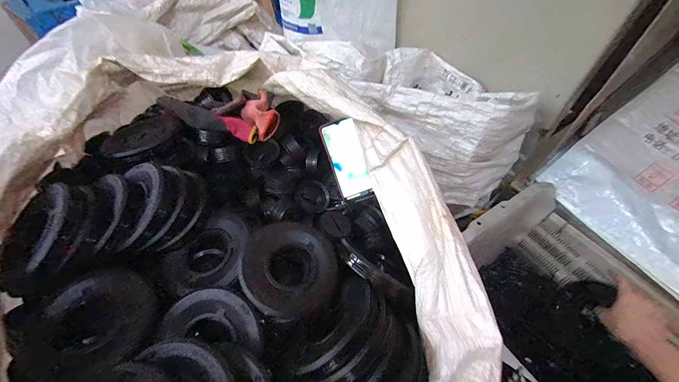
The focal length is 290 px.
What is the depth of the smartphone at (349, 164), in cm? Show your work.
Edges: (334, 121), (360, 199)
Physical span parallel to the image plane ≈ 16.0 cm
Span in pixels = sqrt((360 - 334)^2 + (199 - 121)^2) = 82 px
Distance from the camera = focal length * physical span / span in pixels = 290 * 16.0 / 82 = 56.6 cm
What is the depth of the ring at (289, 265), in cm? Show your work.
Edges: (239, 272), (339, 273)
Physical span parallel to the image plane ≈ 13.6 cm
Span in pixels = sqrt((339 - 239)^2 + (273 - 272)^2) = 100 px
Distance from the camera = focal length * physical span / span in pixels = 290 * 13.6 / 100 = 39.4 cm
